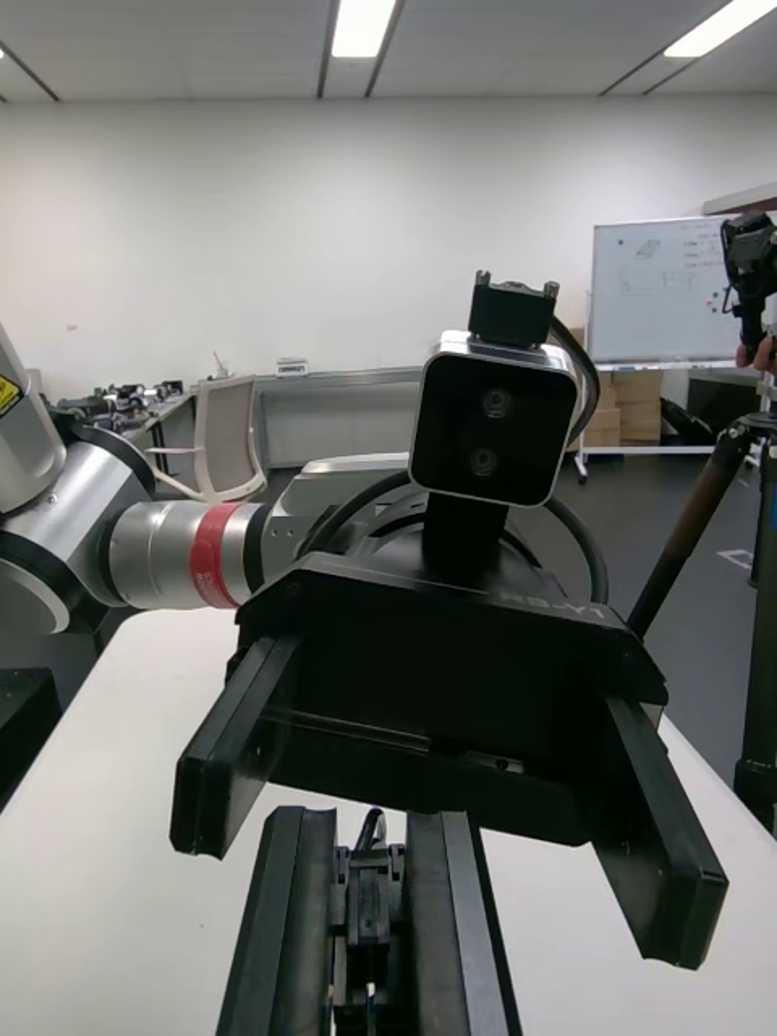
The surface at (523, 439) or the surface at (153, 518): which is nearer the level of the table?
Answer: The surface at (153, 518) is lower.
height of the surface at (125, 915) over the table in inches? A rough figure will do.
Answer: Its height is 0 inches.
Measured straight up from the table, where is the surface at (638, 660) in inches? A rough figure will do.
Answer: It's 14 inches up.
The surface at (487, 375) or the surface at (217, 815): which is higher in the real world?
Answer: It's the surface at (487, 375).
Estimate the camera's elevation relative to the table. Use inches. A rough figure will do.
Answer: It's 18 inches up.
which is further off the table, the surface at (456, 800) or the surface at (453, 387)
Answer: The surface at (453, 387) is higher.
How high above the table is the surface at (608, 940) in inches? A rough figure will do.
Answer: It's 0 inches up.
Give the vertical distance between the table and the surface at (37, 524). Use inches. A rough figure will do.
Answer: It's 14 inches up.
